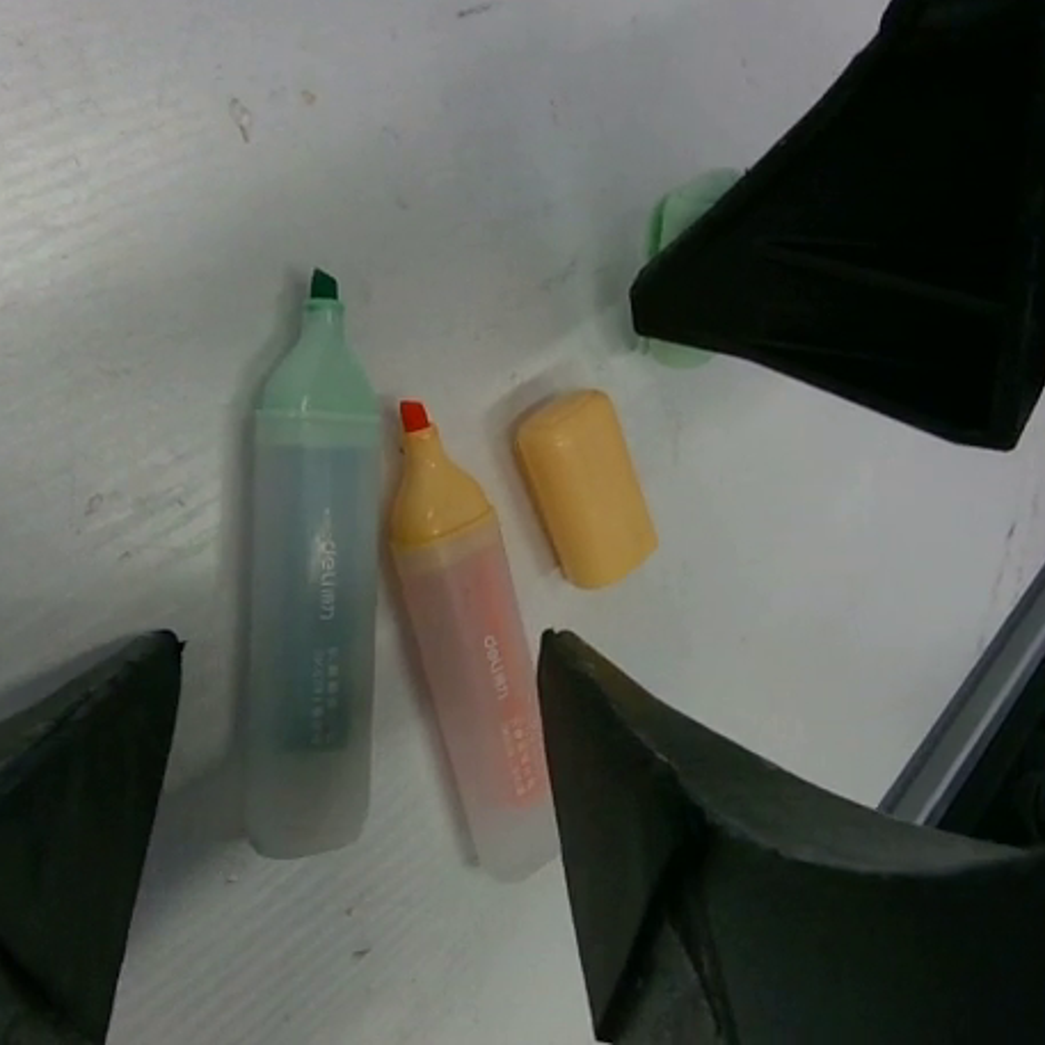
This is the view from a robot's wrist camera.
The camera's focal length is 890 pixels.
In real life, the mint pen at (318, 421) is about 10.3 cm long.
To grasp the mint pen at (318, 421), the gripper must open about 2.2 cm.
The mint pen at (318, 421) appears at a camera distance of 15.4 cm.
